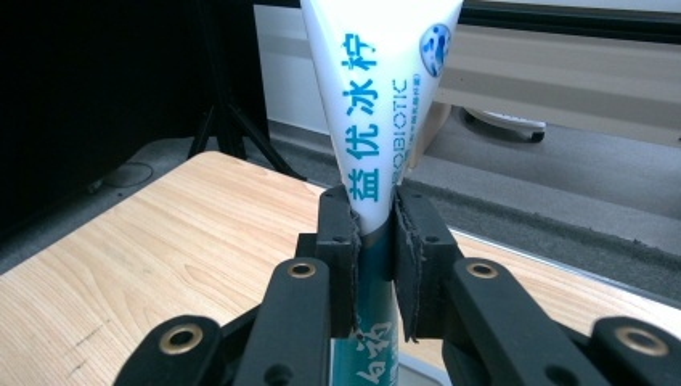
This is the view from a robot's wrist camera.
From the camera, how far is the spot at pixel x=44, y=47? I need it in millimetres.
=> It's roughly 1021 mm from the lens.
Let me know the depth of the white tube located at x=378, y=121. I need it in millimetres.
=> It's about 82 mm away.
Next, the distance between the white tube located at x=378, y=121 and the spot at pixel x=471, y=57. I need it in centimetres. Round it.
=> The distance is about 125 cm.
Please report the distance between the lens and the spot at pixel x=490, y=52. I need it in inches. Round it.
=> It's about 44 in away.
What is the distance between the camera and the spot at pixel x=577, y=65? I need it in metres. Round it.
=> The depth is 1.03 m.
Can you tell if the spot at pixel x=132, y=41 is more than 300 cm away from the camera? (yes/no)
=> No
